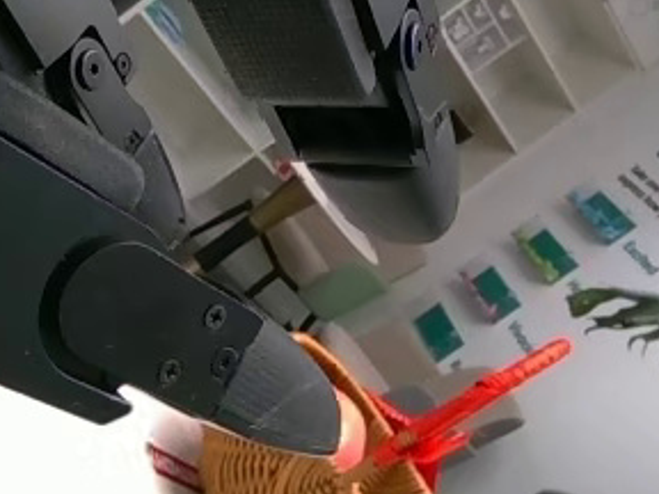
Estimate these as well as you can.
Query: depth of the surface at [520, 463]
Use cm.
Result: approx. 317.3 cm
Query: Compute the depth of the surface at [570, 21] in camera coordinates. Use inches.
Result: approx. 168.4 in
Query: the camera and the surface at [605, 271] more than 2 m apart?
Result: yes
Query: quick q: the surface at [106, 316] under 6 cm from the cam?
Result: no
